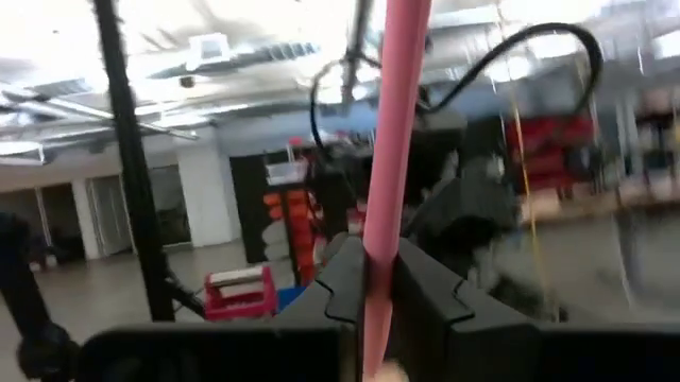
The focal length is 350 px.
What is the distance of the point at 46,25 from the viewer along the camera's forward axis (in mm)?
2778

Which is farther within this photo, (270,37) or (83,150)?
(83,150)

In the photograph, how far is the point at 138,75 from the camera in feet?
12.723

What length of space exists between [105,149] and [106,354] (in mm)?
5645

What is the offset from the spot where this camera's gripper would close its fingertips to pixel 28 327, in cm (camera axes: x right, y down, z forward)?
(-63.9, 24.9, 57.1)

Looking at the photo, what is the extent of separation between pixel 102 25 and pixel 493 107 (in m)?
4.903

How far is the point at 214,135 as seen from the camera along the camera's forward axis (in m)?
4.794

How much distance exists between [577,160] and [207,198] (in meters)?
4.801

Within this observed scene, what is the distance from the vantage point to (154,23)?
3222 millimetres

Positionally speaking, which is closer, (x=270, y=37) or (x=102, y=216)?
(x=270, y=37)

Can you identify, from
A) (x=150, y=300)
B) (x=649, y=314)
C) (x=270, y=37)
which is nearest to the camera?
(x=150, y=300)

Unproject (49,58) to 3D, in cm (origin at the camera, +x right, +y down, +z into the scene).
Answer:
(-270.3, -124.6, 313.5)

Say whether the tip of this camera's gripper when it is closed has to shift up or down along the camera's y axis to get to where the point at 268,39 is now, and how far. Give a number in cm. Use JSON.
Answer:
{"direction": "up", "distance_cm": 164.8}

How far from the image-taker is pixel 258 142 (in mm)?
4823

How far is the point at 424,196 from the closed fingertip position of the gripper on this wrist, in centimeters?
19.6

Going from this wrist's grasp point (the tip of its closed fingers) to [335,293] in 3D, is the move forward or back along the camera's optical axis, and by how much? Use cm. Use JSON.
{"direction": "back", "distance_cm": 4.1}

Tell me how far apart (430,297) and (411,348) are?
0.019 meters

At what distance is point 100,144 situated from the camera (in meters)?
4.627

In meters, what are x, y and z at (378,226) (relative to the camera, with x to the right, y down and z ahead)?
(0.009, 0.008, 0.086)

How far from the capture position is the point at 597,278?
3031mm

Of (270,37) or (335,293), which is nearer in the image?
(335,293)

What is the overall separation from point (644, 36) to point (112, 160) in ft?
22.079

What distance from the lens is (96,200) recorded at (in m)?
4.816

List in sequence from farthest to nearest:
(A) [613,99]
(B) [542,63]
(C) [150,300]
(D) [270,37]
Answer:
1. (B) [542,63]
2. (A) [613,99]
3. (D) [270,37]
4. (C) [150,300]

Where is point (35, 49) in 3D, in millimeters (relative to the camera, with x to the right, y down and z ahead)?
(-2695, -1271, 2988)

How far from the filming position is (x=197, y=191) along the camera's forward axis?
15.891 feet

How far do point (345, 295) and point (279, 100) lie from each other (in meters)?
4.841
